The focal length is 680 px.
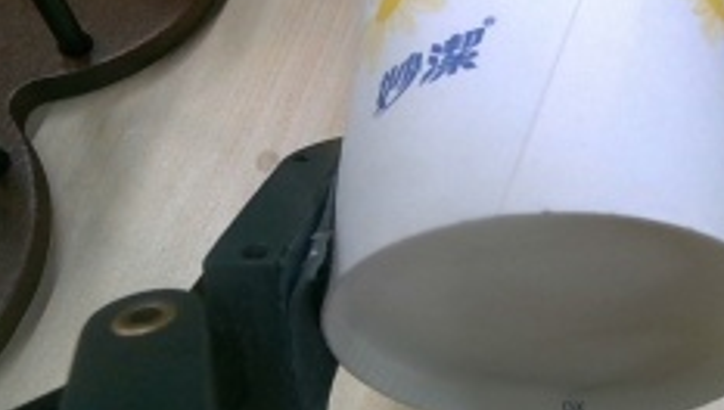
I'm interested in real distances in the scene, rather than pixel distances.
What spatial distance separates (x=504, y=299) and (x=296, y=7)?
0.543 ft

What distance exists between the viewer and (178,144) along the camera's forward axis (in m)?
0.192

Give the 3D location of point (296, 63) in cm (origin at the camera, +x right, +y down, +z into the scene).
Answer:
(-1.9, -4.2, 20.5)

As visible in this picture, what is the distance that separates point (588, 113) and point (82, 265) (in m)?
0.149

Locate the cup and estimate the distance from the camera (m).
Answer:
[551, 82], 0.060 m

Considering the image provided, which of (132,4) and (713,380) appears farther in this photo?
(132,4)

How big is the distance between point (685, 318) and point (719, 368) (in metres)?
0.013

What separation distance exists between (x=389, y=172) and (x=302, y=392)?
2.6 centimetres

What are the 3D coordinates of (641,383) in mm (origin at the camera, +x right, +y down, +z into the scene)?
(34, 22, 80)

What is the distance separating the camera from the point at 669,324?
68 mm

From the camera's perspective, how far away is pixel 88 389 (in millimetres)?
60

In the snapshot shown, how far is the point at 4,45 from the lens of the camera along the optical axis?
189 mm

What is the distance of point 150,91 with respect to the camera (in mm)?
199

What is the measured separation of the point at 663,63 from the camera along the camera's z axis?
0.061 metres

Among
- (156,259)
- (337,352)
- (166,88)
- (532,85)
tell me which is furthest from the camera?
(166,88)

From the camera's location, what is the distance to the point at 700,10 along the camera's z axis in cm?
6.6

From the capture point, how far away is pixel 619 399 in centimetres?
8.3

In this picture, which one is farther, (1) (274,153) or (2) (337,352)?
(1) (274,153)
